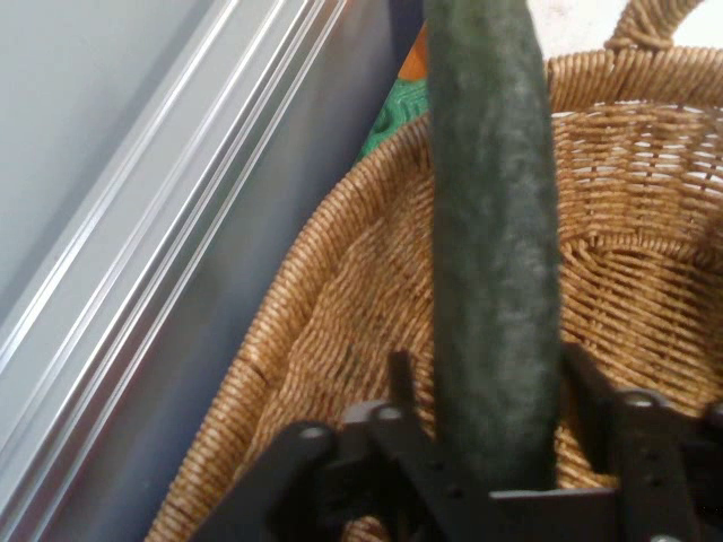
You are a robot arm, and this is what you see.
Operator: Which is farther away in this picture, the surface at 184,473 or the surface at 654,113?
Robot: surface at 654,113
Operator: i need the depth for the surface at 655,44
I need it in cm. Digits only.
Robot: 24
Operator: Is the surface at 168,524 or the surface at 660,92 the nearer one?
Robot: surface at 168,524
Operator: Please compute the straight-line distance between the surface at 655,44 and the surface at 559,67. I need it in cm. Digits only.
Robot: 3
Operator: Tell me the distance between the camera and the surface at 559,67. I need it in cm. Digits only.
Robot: 25
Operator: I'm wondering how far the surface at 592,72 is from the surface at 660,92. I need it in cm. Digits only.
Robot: 3
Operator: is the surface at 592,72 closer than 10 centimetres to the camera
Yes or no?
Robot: no
